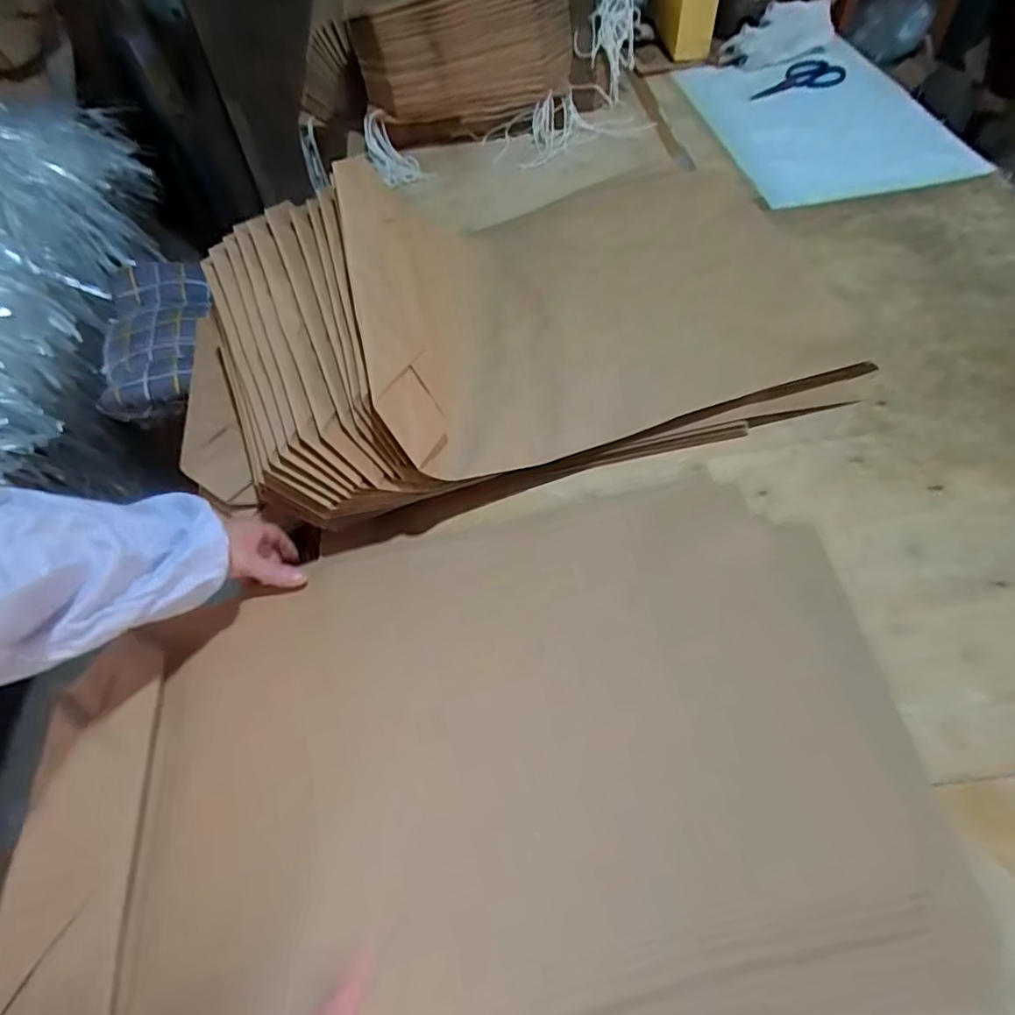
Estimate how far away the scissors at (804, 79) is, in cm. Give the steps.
Opposite edges: (750, 97), (843, 80)
Real span across the line of sight ≈ 17.0 cm
Apparent span = sqrt((843 - 750)^2 + (97 - 80)^2) = 95 px
Focal length ≈ 600 px
Distance from the camera = focal length * real span / apparent span = 600 * 17.0 / 95 = 107.4 cm
